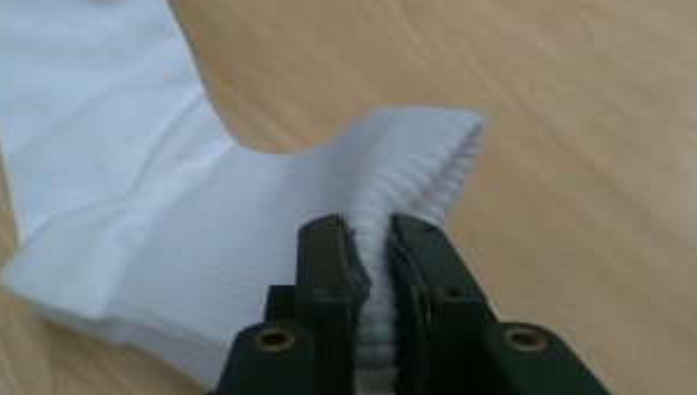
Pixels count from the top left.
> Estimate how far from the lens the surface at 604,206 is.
Looks like 216 millimetres.
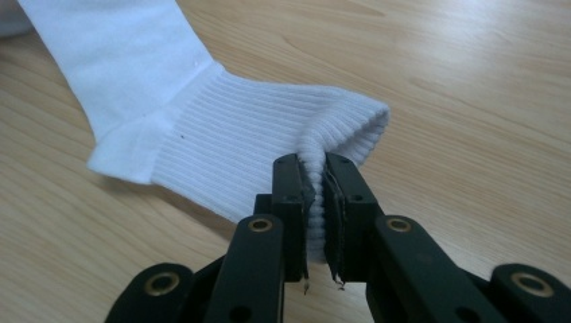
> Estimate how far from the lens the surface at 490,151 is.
Looks like 160 millimetres.
